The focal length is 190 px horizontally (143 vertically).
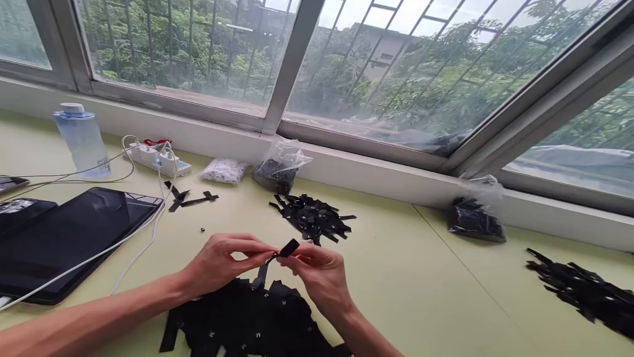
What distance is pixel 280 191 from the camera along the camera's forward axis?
56.5 centimetres

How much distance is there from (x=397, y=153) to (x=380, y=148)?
68mm

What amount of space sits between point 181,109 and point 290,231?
63.0 centimetres

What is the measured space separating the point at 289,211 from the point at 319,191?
0.288 metres

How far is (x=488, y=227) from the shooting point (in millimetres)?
713

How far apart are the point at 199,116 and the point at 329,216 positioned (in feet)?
1.975

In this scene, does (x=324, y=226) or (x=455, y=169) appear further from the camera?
(x=455, y=169)

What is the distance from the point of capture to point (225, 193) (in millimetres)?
485

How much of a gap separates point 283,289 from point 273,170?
30.7 centimetres

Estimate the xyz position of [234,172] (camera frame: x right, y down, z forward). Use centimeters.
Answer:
(-24.0, -2.0, 52.7)

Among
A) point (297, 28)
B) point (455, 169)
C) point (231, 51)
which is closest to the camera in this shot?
point (297, 28)

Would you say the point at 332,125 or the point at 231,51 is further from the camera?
the point at 231,51

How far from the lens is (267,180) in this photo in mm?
529

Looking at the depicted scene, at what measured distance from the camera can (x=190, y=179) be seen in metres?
0.478

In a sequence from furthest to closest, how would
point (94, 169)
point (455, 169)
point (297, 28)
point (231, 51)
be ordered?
1. point (231, 51)
2. point (455, 169)
3. point (297, 28)
4. point (94, 169)

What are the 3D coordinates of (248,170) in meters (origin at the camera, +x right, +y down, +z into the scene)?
(-0.225, -0.033, 0.601)

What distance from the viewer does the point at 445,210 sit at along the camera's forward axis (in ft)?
2.706

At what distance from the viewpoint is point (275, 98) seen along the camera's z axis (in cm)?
54.5

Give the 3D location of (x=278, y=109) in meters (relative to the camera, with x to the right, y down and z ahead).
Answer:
(-0.120, -0.288, 0.570)

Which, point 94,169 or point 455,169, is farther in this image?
point 455,169

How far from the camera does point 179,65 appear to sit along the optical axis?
3.282 m

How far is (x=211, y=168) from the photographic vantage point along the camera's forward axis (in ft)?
1.657

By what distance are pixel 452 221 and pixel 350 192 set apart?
1.026 feet
